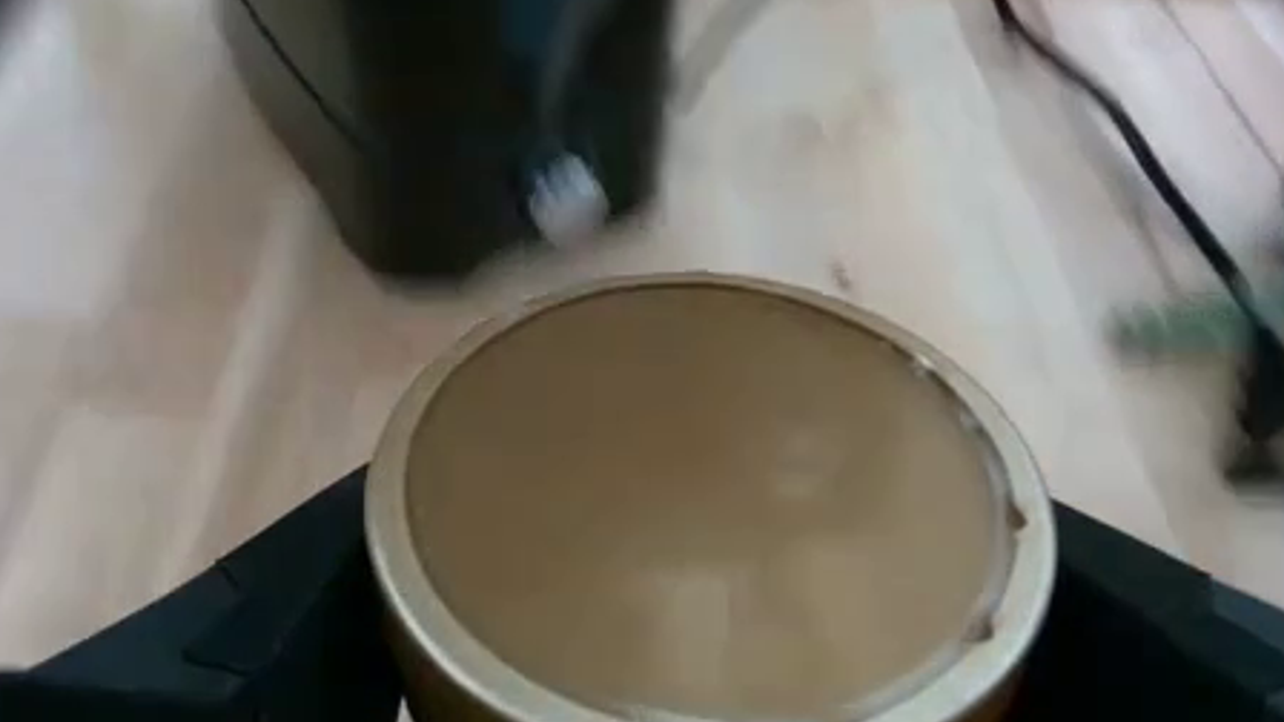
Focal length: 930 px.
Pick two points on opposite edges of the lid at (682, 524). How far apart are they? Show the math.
Actual size: about 5.6 cm
Edges: (371, 524), (1050, 524)
Size in pixels = 1050 - 371 = 679 px
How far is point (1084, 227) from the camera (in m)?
0.385
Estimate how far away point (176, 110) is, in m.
0.380
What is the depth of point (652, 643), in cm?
8.0
